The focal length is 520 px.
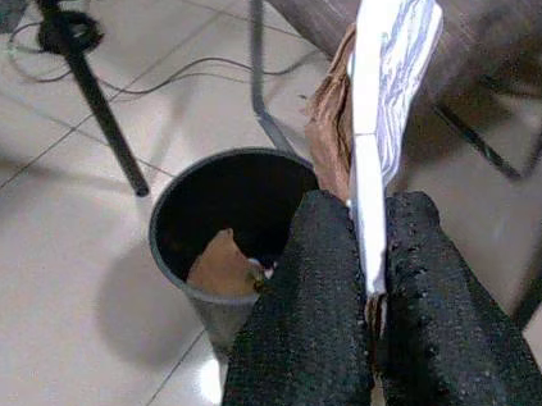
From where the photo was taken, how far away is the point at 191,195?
0.742 meters

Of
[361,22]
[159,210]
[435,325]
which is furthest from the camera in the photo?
[159,210]

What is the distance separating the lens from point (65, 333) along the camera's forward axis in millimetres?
886

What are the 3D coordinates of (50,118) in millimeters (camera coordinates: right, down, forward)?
(-485, -190, 1203)

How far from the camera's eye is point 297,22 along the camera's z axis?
71.9 cm

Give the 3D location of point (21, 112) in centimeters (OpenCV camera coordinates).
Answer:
(-55.9, -20.7, 122.9)

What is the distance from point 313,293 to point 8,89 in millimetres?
1396

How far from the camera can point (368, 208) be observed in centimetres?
8.0

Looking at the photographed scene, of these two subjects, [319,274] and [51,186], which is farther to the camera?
[51,186]

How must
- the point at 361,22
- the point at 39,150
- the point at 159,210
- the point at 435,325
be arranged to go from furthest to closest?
the point at 39,150
the point at 159,210
the point at 361,22
the point at 435,325

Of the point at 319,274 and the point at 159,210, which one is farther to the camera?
the point at 159,210

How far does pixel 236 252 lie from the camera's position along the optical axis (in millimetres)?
848

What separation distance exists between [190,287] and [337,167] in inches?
21.06

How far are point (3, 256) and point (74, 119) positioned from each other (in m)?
0.348

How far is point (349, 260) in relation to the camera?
7.1 centimetres

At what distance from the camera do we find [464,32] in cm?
60.5

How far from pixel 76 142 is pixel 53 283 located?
33.8 cm

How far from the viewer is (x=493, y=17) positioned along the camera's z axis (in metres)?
0.621

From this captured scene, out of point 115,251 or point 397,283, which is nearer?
point 397,283

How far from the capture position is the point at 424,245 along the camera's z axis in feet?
0.238

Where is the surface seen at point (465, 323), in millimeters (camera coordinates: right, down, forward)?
(23, 14, 61)

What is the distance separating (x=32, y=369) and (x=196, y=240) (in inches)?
13.12

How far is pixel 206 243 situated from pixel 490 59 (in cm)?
48.0
